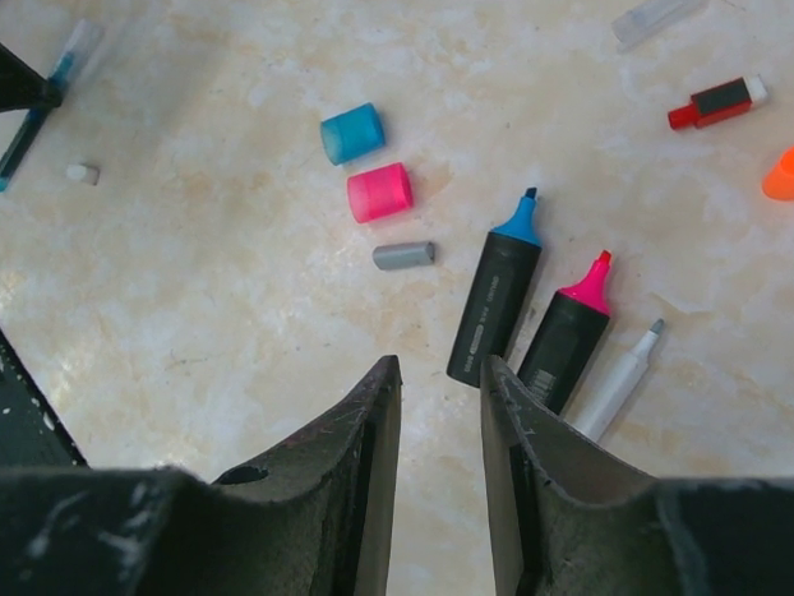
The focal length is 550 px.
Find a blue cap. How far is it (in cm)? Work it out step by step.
Pixel: (352, 130)
Edges: (323, 146), (381, 123)
Span in pixels = sqrt((381 - 323)**2 + (146 - 123)**2) = 62 px
Real span ~ 3.4 cm
Distance = focal length * real span / span in pixels = 550 * 3.4 / 62 = 30.2 cm
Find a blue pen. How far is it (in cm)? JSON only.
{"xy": [84, 37], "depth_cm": 39.4}
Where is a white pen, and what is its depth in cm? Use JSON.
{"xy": [615, 391], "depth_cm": 24.5}
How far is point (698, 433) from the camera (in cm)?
24.2
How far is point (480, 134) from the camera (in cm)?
29.1
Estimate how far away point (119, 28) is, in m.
0.385
